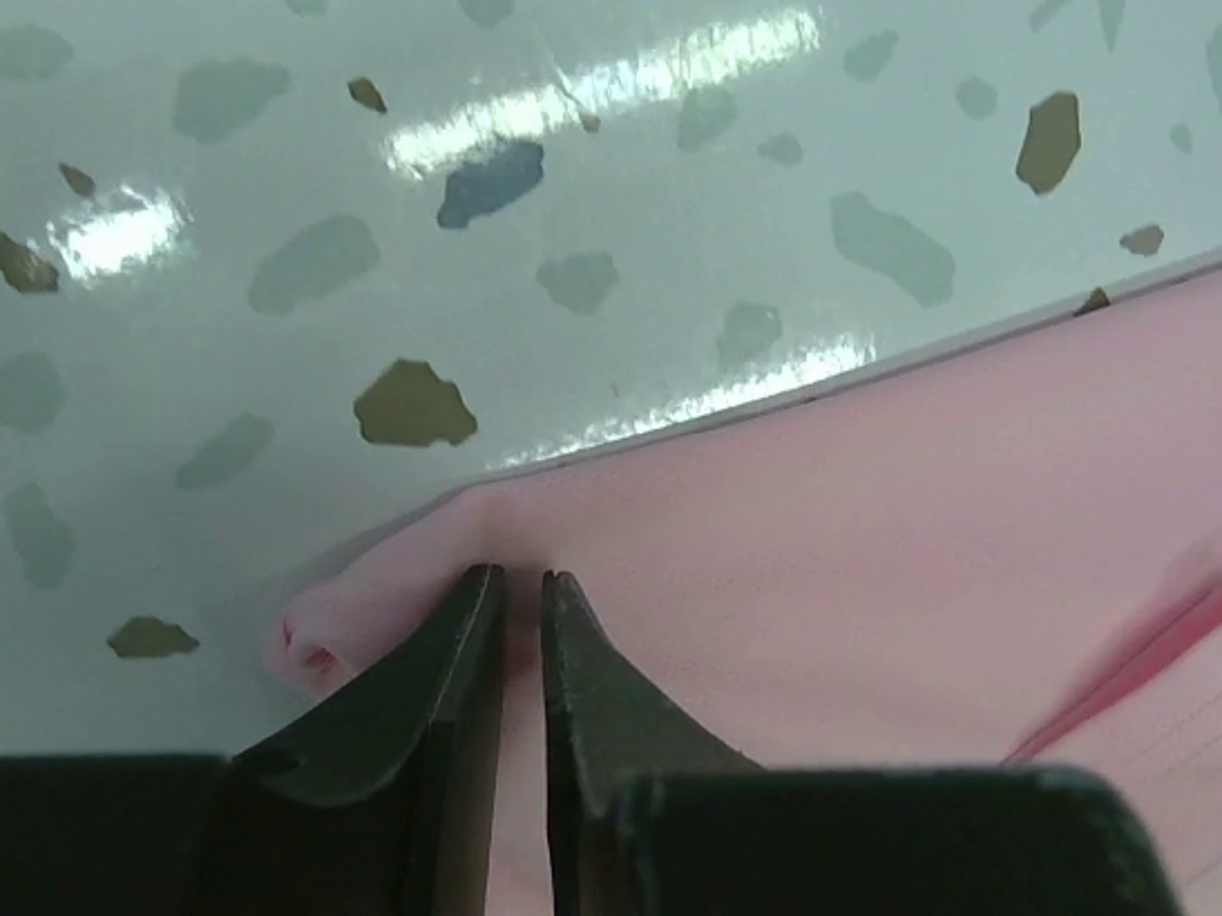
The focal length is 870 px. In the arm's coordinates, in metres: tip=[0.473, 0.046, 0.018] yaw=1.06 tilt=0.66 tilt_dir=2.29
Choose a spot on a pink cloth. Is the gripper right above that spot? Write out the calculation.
Pink cloth: pixel (972, 557)
Going straight down, the gripper lands at: (515, 575)
Error right in the image ≈ 0.099 m
Error up in the image ≈ -0.007 m, ignoring height (the point only appears above the landing spot because of the viewpoint)
Image right, in the arm's axes = (cos(yaw), sin(yaw)) = (cos(1.06), sin(1.06)) = (0.489, 0.872)
Image up, in the arm's axes = (-sin(yaw), cos(yaw)) = (-0.872, 0.489)
Move = error right × image right + error up × image up = 0.099 × (0.489, 0.872) + (-0.007) × (-0.872, 0.489) = (0.055, 0.083) m
Target = tip + move = (0.473, 0.046) + (0.055, 0.083) = (0.528, 0.129) m
Distance to move = √(0.055² + 0.083²) = 0.100 m
Lined up (within 0.02 m)? 0.100 ≥ 0.02, so no
